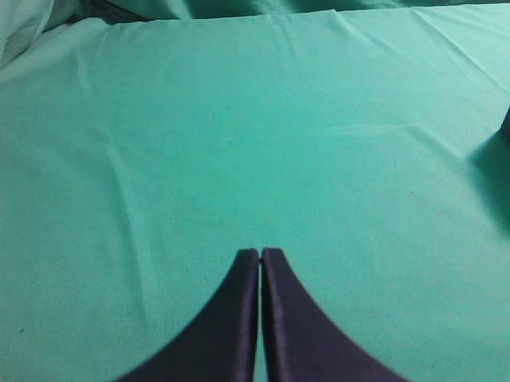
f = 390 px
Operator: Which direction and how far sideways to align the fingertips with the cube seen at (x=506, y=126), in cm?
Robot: 22.9 centimetres to the right
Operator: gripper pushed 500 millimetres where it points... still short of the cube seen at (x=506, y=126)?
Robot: no
